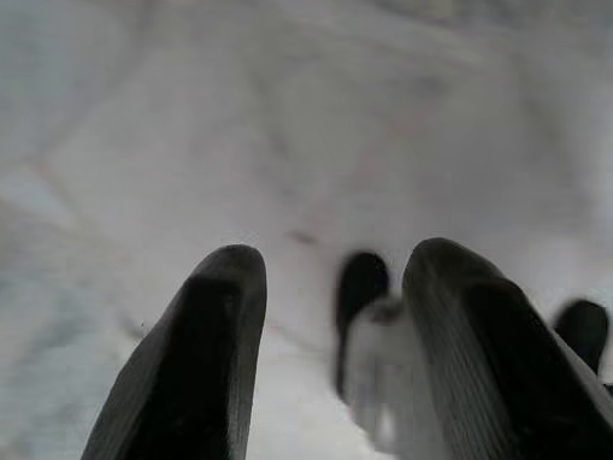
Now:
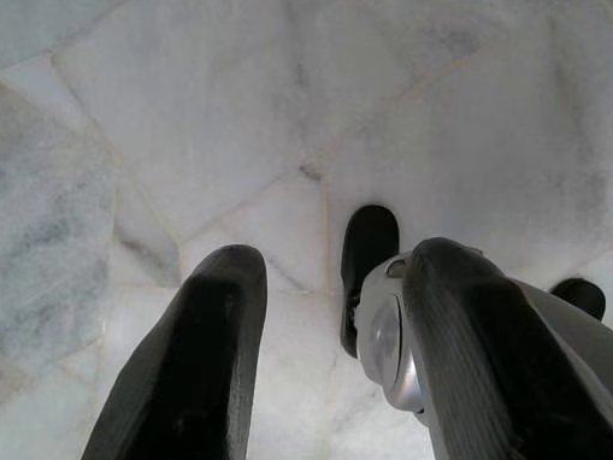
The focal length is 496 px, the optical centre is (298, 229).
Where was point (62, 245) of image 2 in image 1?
[71, 343]
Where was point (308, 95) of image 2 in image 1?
[289, 162]
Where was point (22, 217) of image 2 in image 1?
[28, 322]
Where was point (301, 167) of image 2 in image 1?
[292, 233]
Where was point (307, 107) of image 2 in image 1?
[290, 174]
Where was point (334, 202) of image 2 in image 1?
[331, 262]
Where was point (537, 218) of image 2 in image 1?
[532, 246]
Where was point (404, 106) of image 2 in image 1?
[384, 158]
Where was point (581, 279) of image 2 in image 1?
[583, 300]
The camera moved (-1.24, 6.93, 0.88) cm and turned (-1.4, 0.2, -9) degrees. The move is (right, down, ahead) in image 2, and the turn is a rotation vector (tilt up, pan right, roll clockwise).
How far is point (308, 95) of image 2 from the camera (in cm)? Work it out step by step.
Same point in image 1: (289, 162)
Lens distortion: small
Without the rotation = (289, 162) rotated by (1.4, -0.2, 9) degrees = (299, 149)
Parallax in y = 149 - 95 = 54 px
Pixels from centre = 149 - 229 = -80 px
Depth = (focal length × move down - pixels from centre × move ahead) / parallax = (496 × 6.93 - (-80) × 0.88) / 54 = (3437.28 - (-70.4)) / 54 = 3507.68 / 54 = 65.0 cm
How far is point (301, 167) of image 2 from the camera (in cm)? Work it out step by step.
Same point in image 1: (292, 233)
Lens distortion: small
Without the rotation = (292, 233) rotated by (1.4, -0.2, 9) degrees = (291, 220)
Parallax in y = 220 - 167 = 53 px
Pixels from centre = 220 - 229 = -9 px
Depth = (focal length × move down - pixels from centre × move ahead) / parallax = (496 × 6.93 - (-9) × 0.88) / 53 = (3437.28 - (-7.92)) / 53 = 3445.2 / 53 = 65.0 cm
